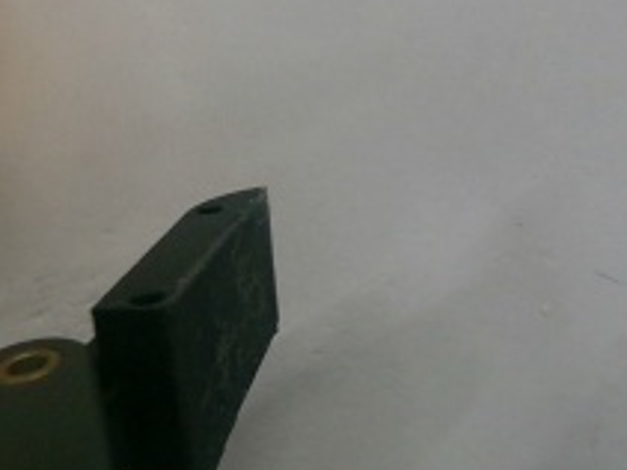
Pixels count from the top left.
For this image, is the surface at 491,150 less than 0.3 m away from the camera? Yes.
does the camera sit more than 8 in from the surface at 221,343 No.
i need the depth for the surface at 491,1 Around 177 mm.
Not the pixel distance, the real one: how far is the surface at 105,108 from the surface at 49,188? About 23 mm, straight-line.
